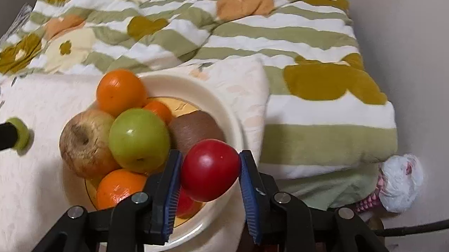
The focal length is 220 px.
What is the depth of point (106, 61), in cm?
63.8
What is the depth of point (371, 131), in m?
0.298
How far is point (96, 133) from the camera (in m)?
0.176
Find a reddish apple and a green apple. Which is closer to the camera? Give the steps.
Reddish apple: at (211, 166), depth ~ 10.2 cm
Green apple: at (138, 136), depth ~ 15.7 cm
Depths: 10.2 < 15.7
Closer to the camera: reddish apple
